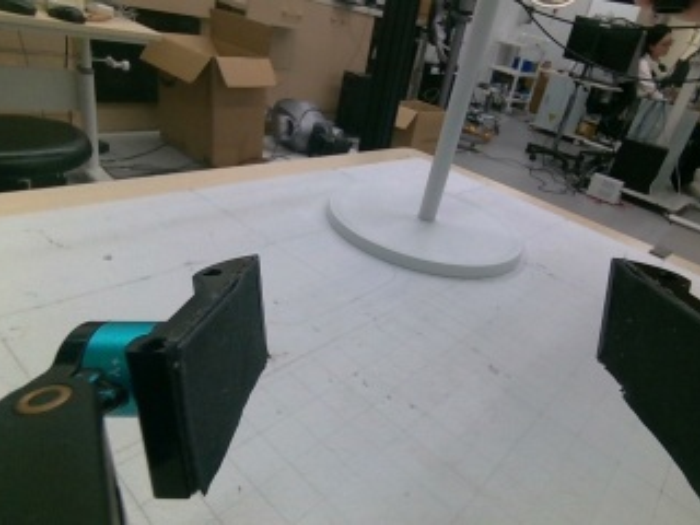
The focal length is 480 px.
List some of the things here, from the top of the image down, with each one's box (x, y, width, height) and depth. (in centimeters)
- white round-base stand: [328, 2, 195, 276], 47.1 cm
- cardboard box: [142, 9, 134, 157], 202.0 cm
- black computer monitor: [564, 15, 81, 62], 327.9 cm
- black computer monitor: [663, 59, 28, 29], 323.1 cm
- black computer tower: [335, 72, 37, 64], 309.3 cm
- cardboard box: [392, 101, 52, 54], 260.7 cm
- black computer tower: [610, 140, 57, 55], 322.8 cm

